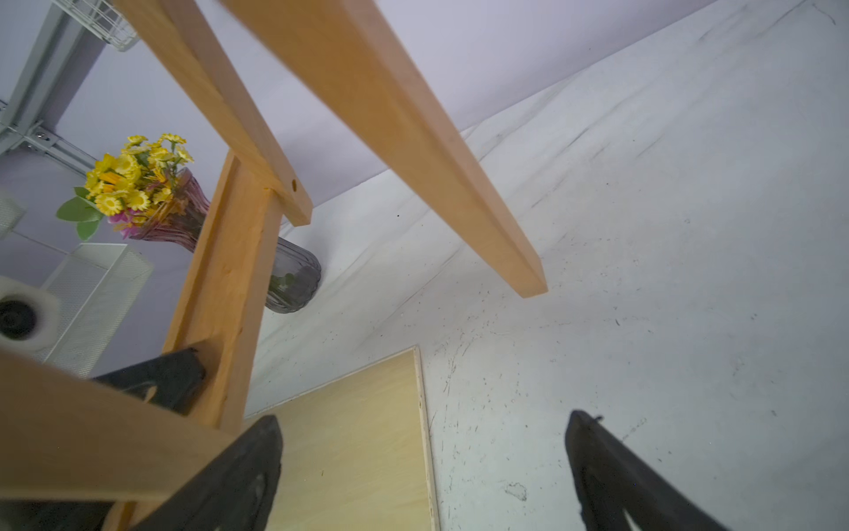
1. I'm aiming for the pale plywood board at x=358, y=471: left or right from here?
Left
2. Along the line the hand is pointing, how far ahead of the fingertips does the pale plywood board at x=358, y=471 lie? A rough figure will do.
Approx. 11 centimetres
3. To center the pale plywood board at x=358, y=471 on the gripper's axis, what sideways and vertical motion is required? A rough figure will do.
6 centimetres to the left; 21 centimetres down
